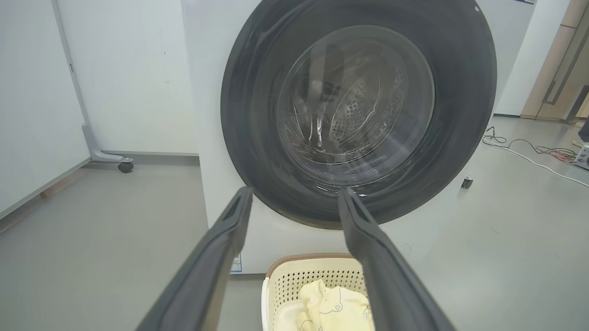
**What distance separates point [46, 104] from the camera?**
approx. 80.9 cm

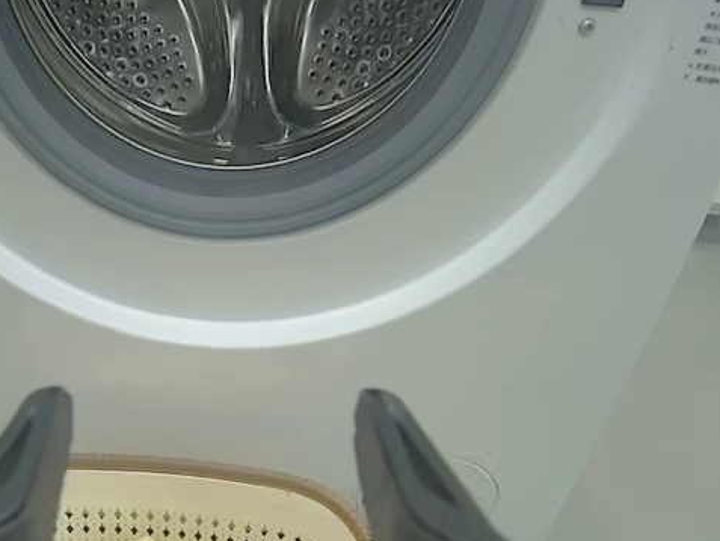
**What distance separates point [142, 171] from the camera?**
approx. 46.1 cm

